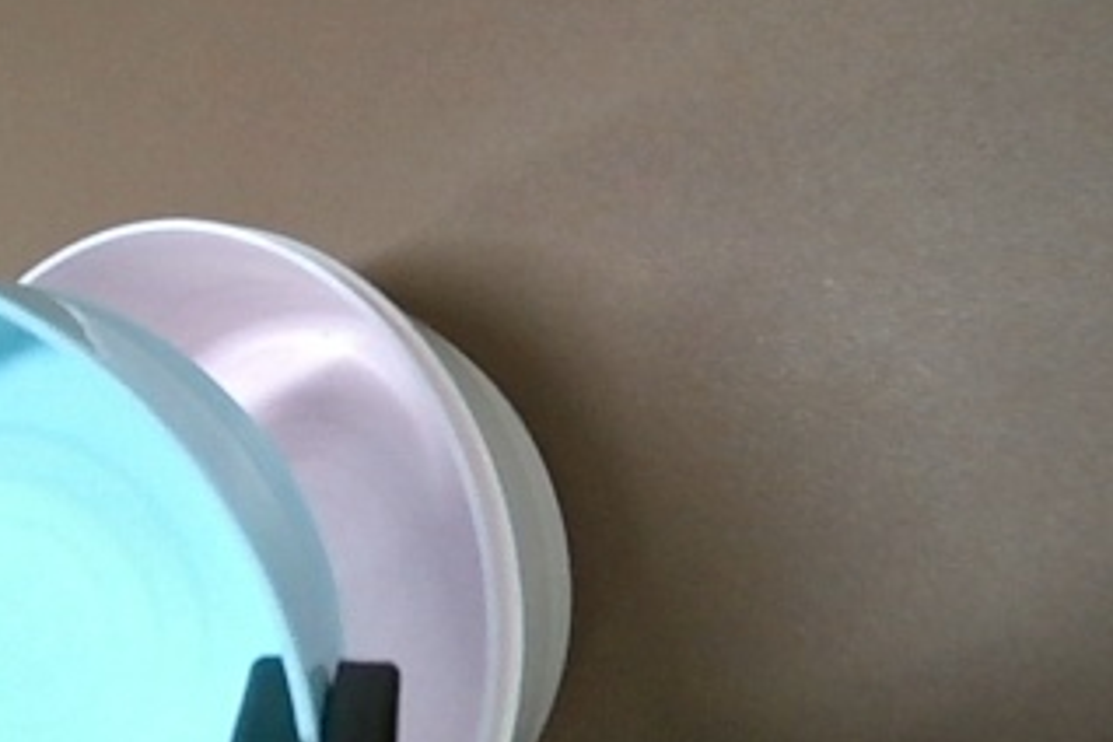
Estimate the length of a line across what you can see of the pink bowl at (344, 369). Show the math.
Physical size ≈ 10.6 cm
Opposite edges: (177, 221), (547, 713)
Size in the image = √((547 - 177)² + (713 - 221)²) = 616 px
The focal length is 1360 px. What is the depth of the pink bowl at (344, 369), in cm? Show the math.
Distance = focal length × physical size / size in the image = 1360 × 10.6 / 616 = 23.4 cm
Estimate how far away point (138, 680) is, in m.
0.19
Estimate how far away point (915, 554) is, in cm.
21.1
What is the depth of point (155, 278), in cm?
25.5
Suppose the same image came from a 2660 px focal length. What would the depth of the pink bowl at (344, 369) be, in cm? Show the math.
Distance = focal length × physical size / size in the image = 2660 × 10.6 / 616 = 45.8 cm
